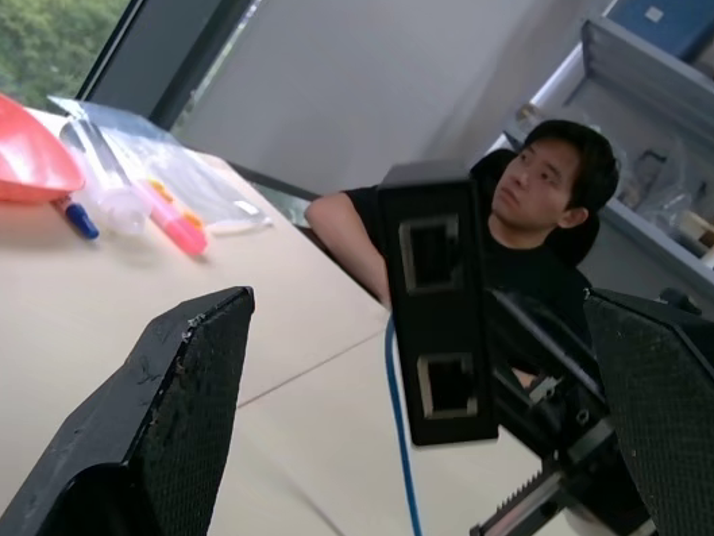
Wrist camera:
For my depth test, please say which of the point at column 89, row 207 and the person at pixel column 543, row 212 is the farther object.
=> person at pixel column 543, row 212
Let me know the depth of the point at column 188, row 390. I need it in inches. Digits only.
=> 2.8
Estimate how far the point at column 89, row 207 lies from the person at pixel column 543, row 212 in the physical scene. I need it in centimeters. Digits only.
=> 86.1
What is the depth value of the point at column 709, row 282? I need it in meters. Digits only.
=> 1.329
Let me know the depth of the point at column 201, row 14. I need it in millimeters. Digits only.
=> 724
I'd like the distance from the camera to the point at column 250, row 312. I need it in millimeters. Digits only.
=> 106
